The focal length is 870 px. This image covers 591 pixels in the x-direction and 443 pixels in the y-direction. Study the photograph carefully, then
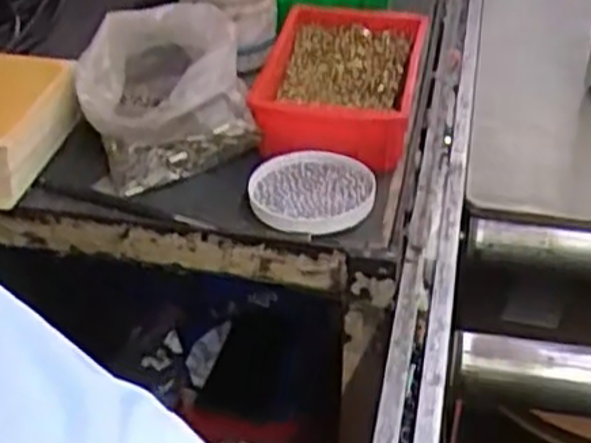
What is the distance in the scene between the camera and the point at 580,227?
2.291ft

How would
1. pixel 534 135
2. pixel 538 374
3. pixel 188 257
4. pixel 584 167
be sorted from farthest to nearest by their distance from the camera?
1. pixel 534 135
2. pixel 584 167
3. pixel 188 257
4. pixel 538 374

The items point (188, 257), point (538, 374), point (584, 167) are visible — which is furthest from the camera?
point (584, 167)

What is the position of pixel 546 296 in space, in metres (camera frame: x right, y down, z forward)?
(0.226, 0.068, 0.773)

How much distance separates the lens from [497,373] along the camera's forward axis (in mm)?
602

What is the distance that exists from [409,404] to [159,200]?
0.259 meters

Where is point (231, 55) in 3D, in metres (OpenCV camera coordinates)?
(-0.051, -0.133, 0.700)

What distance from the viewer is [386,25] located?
2.637 ft

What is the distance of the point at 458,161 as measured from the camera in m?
0.768

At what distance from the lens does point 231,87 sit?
68.8 centimetres

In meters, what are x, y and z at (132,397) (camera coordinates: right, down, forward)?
(-0.058, 0.063, 0.317)

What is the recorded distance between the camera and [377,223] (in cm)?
65.6

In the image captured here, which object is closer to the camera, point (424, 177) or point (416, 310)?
point (416, 310)

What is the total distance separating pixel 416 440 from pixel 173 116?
0.314 m

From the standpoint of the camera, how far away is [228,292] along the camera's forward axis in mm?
1063

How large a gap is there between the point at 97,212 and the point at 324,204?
0.172 m

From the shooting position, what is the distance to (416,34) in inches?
31.25

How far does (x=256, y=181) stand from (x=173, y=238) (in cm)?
8.1

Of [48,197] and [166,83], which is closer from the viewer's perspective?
[48,197]

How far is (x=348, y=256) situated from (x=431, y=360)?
104 mm

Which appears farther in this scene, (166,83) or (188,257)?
(166,83)

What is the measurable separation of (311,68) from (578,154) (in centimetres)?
25.0

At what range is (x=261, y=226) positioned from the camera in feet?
2.186
